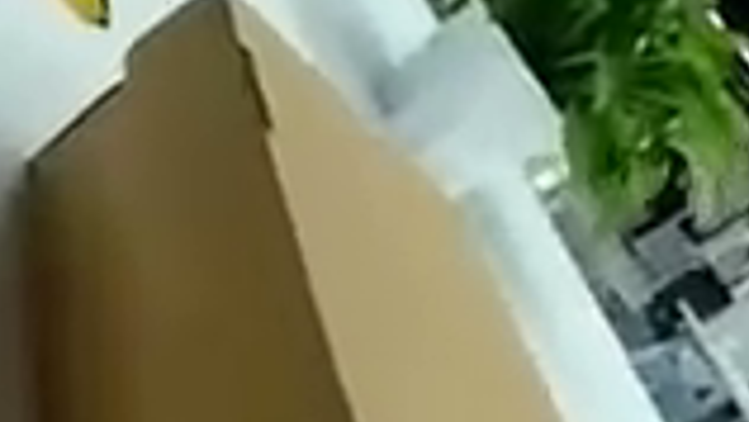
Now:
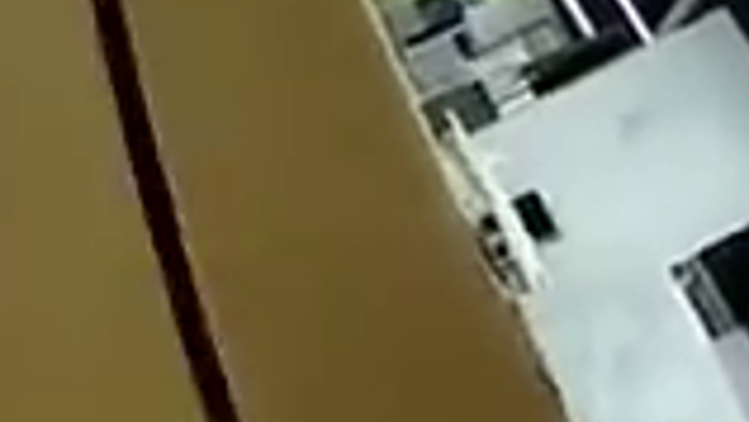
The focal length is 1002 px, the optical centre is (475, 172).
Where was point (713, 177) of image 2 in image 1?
out of view
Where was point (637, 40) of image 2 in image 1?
out of view
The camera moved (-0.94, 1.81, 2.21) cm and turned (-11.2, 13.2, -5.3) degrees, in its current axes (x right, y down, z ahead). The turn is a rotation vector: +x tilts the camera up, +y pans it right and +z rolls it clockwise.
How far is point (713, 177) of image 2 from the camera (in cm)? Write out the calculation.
Match in image 1: out of view, so can't triangulate
Depth ≈ 531.4 cm
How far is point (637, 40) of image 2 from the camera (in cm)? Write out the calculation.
Match in image 1: out of view, so can't triangulate
Depth ≈ 526.3 cm
